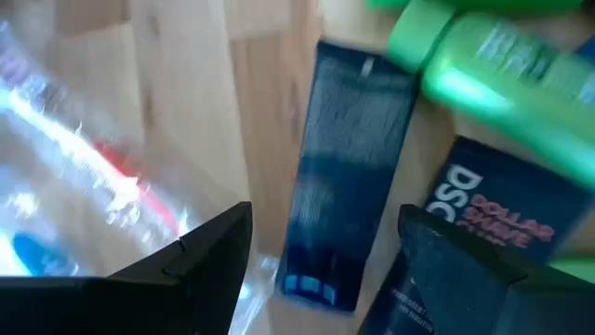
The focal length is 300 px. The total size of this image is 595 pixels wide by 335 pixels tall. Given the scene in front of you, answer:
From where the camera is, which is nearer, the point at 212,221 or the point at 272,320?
the point at 212,221

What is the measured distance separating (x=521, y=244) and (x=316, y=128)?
0.253ft

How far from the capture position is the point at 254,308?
0.379 ft

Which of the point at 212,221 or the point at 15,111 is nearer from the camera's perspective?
the point at 212,221

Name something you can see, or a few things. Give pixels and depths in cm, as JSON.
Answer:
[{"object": "dark flat packet", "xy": [344, 159], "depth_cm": 10.0}, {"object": "green bottle", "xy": [503, 64], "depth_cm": 9.2}, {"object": "printed dark packet", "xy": [483, 223], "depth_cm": 10.0}]

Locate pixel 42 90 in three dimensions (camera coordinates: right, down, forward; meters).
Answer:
(-0.109, -0.034, 0.126)

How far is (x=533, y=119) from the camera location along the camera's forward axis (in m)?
0.090

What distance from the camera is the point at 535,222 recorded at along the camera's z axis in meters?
0.097

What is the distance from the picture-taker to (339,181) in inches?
3.86

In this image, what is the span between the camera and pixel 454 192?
10.3 cm

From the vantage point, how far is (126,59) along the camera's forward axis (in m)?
0.134

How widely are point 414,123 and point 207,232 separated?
86 millimetres

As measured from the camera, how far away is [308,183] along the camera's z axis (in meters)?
0.100

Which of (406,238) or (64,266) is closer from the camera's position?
(406,238)

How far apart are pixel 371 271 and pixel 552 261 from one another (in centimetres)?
5.8

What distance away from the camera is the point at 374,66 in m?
0.113

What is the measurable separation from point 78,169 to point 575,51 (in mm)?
198

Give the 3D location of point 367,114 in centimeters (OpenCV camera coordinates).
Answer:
(2.4, -2.0, 10.7)
